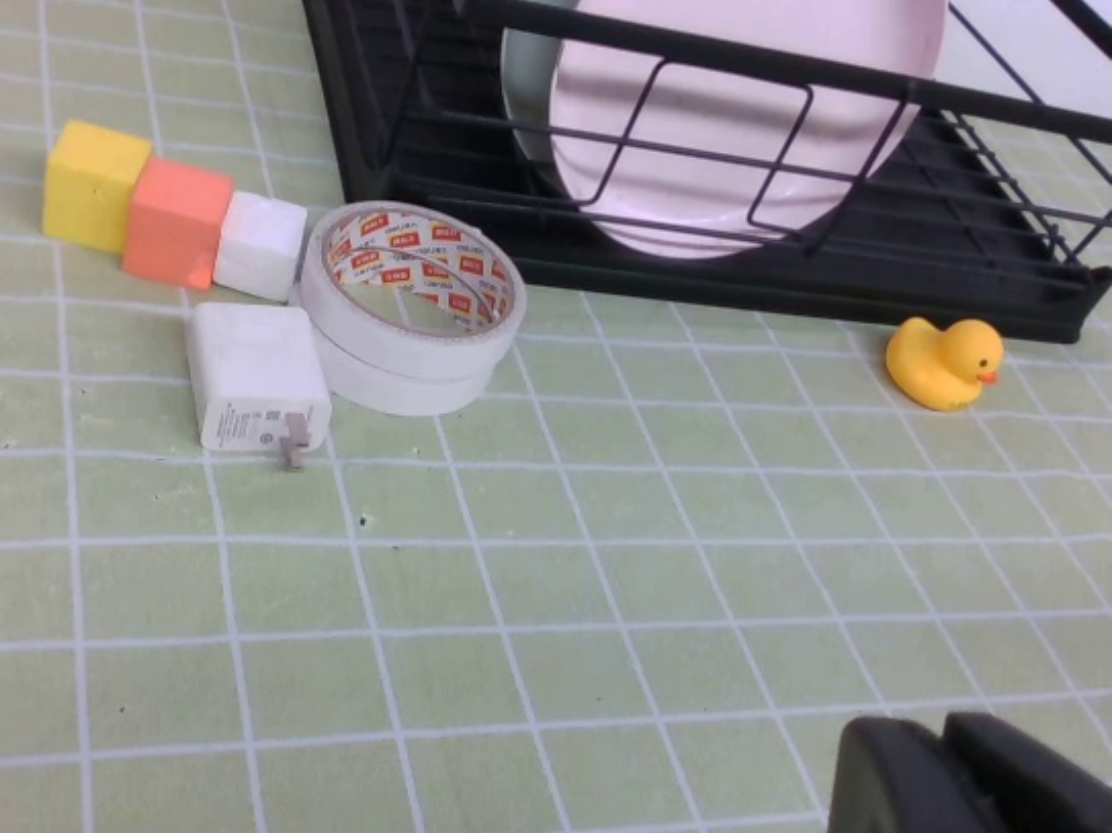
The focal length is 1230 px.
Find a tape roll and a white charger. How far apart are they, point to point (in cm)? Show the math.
Tape roll: pixel (386, 244), depth ≈ 53.7 cm
White charger: pixel (254, 365), depth ≈ 45.1 cm
Offset in the image plane ≈ 7.5 cm
Depth offset = 53.7 - 45.1 = 8.6 cm
Total distance = √(offset in the image plane² + depth offset²) = √(7.5² + 8.6²) = 11.4 cm
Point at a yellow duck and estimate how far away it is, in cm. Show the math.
Position in the image: (945, 367)
Opposite edges: (943, 410), (945, 330)
Span in the image = √((945 - 943)² + (410 - 330)²) = 80 px
Physical span ≈ 3.8 cm
Distance from the camera = focal length × physical span / span in the image = 1230 × 3.8 / 80 = 58.4 cm
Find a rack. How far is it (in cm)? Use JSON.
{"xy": [936, 234], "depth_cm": 69.0}
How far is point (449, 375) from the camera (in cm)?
48.9
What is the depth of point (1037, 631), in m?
0.52
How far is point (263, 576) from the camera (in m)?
0.42
